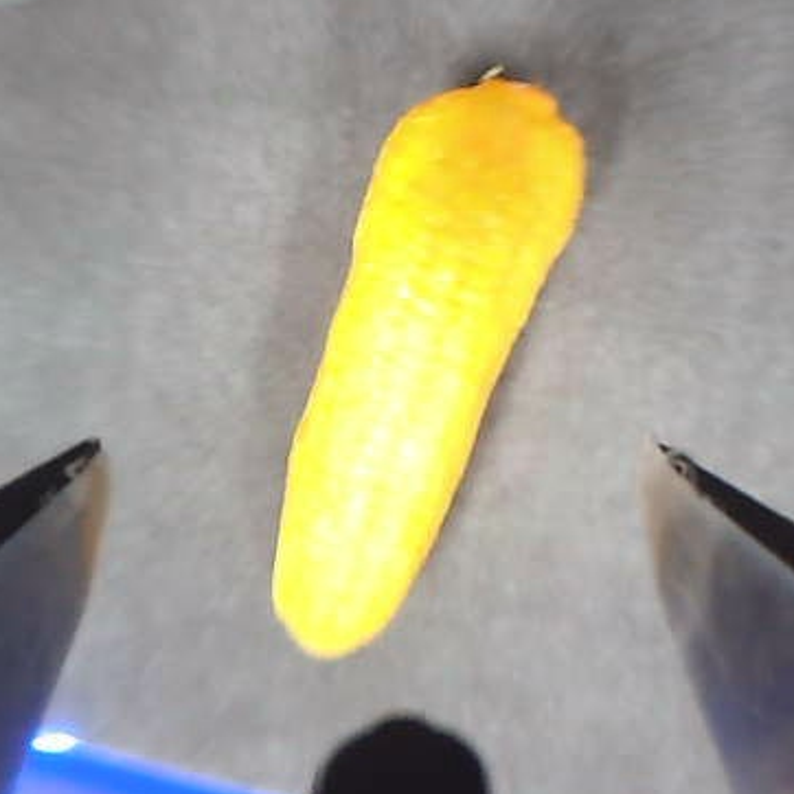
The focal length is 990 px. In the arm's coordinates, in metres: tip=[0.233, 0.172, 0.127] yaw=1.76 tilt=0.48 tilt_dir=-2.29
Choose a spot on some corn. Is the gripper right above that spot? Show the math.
Corn: pixel (426, 345)
Spot straight below the gripper: (542, 402)
Offset right in the image ≈ -0.020 m
Offset up in the image ≈ 0.016 m
Image right, in the arm's axes = (cos(yaw), sin(yaw)) = (cos(1.76), sin(1.76)) = (-0.188, 0.982)
Image up, in the arm's axes = (-sin(yaw), cos(yaw)) = (-0.982, -0.188)
Move = offset right × image right + offset up × image up = -0.020 × (-0.188, 0.982) + 0.016 × (-0.982, -0.188) = (-0.012, -0.023) m
Target = tip + move = (0.233, 0.172) + (-0.012, -0.023) = (0.221, 0.149) m
Distance to move = √((-0.012)² + (-0.023)²) = 0.026 m
Lined up (within 0.02 m)? 0.026 ≥ 0.02, so no
